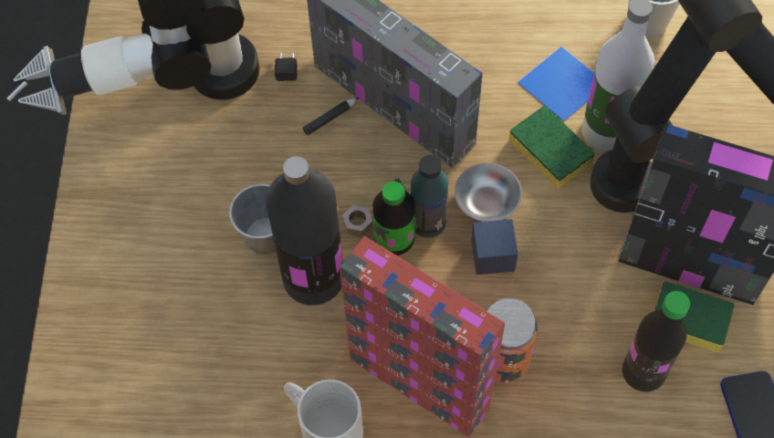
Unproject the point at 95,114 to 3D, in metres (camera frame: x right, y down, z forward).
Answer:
(-0.447, -0.160, 1.870)

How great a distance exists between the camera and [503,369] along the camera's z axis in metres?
1.61

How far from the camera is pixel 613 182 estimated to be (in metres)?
1.75

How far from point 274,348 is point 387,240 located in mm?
217

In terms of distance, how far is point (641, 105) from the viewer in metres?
1.59

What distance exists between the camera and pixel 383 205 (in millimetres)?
1656

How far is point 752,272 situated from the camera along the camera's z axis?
5.347ft

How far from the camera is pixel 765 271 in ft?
5.30

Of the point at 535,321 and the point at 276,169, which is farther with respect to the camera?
the point at 276,169

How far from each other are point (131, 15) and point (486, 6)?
0.57 metres

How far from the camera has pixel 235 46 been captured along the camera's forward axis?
5.980 feet

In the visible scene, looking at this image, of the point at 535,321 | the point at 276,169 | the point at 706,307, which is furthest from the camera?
the point at 276,169

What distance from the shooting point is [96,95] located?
1886 millimetres

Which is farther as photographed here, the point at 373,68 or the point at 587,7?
the point at 587,7

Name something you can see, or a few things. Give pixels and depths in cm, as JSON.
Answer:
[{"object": "bottle", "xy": [657, 344], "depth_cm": 151.9}, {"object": "mug", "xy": [327, 410], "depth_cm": 164.0}]

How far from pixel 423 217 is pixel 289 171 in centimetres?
30.7

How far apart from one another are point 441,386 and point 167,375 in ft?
1.30

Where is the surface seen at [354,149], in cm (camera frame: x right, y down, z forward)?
(-4.9, -10.5, 183.4)
